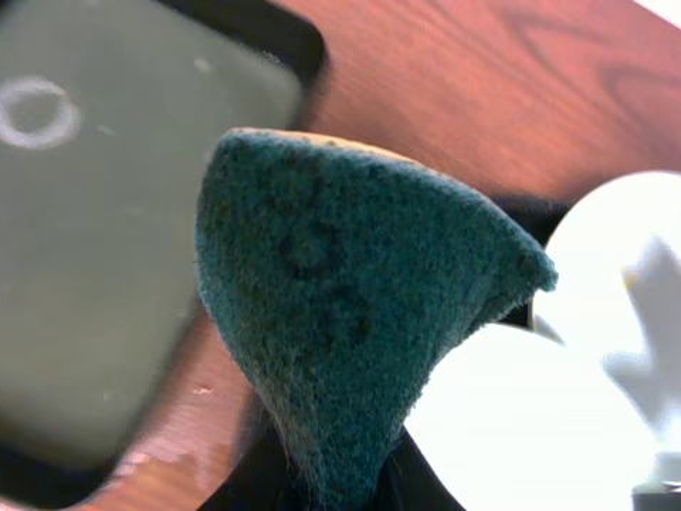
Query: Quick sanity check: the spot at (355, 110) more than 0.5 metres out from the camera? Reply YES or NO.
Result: NO
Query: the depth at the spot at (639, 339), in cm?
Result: 29.5
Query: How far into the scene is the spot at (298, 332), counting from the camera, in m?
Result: 0.065
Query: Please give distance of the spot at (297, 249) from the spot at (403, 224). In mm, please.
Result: 16
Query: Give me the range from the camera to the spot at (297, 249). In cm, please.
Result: 6.5
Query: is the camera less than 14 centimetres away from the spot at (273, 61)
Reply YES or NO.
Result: NO
